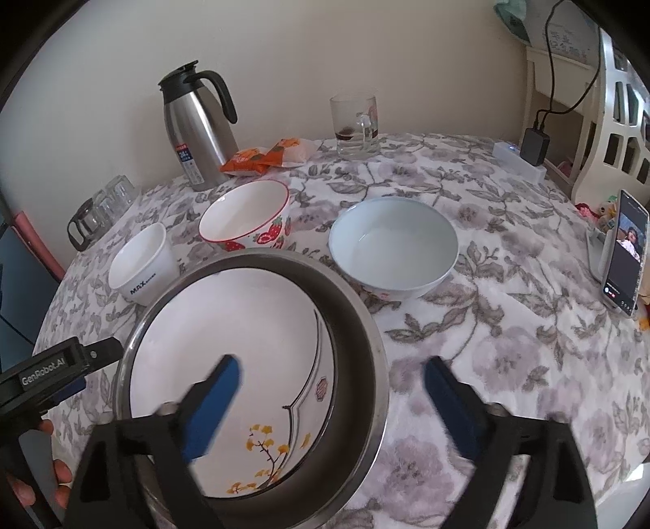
### distance from camera to the floral tablecloth at [507, 325], in cm?
19.0

